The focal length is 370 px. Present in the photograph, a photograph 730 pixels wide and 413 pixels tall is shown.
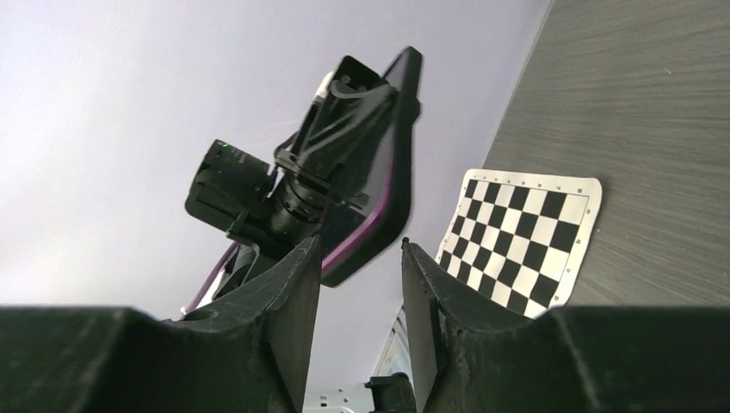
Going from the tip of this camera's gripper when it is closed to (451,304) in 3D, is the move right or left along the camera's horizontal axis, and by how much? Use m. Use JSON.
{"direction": "right", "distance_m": 0.022}

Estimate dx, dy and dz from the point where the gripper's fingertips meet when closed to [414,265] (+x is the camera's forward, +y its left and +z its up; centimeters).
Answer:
(-3.3, -1.8, -0.1)

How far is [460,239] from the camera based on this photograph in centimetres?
70.0

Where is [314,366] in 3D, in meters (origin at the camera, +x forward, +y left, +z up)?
(0.837, 0.119, -0.359)

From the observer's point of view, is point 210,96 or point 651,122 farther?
point 210,96

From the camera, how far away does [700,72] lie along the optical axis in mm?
374

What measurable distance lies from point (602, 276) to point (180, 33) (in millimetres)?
707

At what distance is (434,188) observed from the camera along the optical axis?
78.5 centimetres

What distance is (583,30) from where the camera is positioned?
1.813 feet

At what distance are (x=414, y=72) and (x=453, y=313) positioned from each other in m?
0.18

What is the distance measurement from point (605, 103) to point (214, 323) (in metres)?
0.55

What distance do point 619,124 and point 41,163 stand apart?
2.848ft

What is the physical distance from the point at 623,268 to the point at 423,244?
0.45 m

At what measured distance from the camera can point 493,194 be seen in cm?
64.4

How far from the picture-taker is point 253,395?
6.8 cm

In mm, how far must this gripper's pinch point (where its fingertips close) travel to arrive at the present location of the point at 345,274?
29

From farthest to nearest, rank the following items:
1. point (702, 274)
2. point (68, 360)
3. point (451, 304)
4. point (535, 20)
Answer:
point (535, 20) → point (702, 274) → point (451, 304) → point (68, 360)

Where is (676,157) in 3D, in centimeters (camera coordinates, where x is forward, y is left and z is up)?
(37.1, -31.2, 5.1)

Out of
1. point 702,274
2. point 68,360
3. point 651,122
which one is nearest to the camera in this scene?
point 68,360

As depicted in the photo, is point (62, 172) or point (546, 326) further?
point (62, 172)

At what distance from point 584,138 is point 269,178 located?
16.21 inches

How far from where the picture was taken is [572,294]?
438 mm

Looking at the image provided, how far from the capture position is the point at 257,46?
64.1 cm

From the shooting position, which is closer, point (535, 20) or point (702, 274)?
point (702, 274)

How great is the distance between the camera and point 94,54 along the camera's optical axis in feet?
1.95

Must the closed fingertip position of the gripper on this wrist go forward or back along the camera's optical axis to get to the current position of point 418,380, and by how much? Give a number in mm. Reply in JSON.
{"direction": "back", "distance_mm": 45}

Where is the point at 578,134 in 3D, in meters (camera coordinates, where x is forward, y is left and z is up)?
(0.503, -0.287, 0.100)
